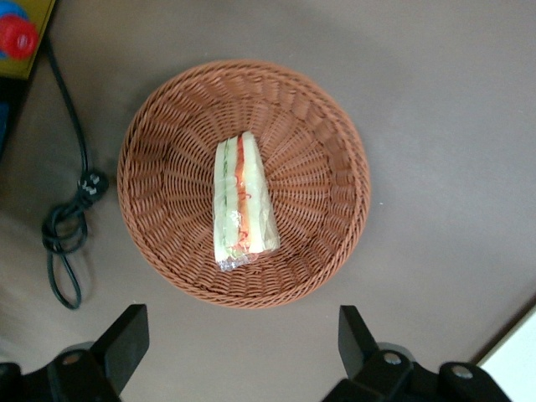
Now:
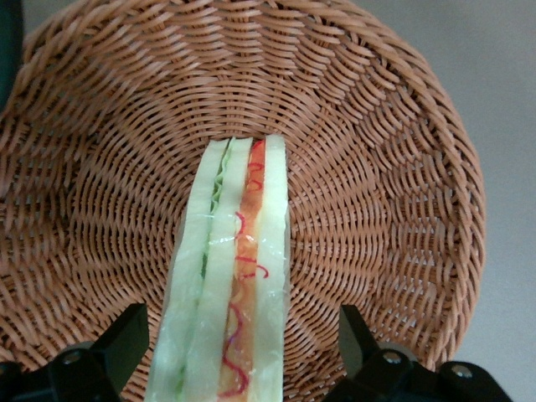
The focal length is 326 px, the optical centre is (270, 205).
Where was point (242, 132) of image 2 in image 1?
[233, 132]
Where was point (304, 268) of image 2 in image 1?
[284, 193]
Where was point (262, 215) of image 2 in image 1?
[245, 173]
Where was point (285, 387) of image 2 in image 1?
[294, 258]
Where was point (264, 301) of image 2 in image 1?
[250, 207]
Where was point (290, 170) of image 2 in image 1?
[263, 145]
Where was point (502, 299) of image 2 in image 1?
[414, 183]
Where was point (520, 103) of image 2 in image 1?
[389, 64]
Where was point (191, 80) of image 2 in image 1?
[201, 115]
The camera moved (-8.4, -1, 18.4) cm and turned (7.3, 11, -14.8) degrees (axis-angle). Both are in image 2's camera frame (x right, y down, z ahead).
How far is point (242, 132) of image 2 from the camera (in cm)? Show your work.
In image 1: (233, 132)
Lens distortion: small
Without the rotation = (233, 132) rotated by (-7.3, -11, 14.8) degrees = (185, 157)
Parallax in x = 185 - 242 = -57 px
Pixels from centre = 185 - 270 = -85 px
Depth = (focal length × move right - pixels from centre × move ahead) / parallax = (326 × (-8.4) - (-85) × 18.4) / (-57) = (-2738.4 - (-1564)) / (-57) = -1174.4 / (-57) = 20.6 cm
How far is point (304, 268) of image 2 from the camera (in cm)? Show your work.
In image 1: (284, 193)
Lens distortion: small
Without the rotation = (284, 193) rotated by (-7.3, -11, 14.8) degrees = (219, 230)
Parallax in x = 219 - 304 = -85 px
Pixels from centre = 219 - 270 = -51 px
Depth = (focal length × move right - pixels from centre × move ahead) / parallax = (326 × (-8.4) - (-51) × 18.4) / (-85) = (-2738.4 - (-938.4)) / (-85) = -1800 / (-85) = 21.2 cm
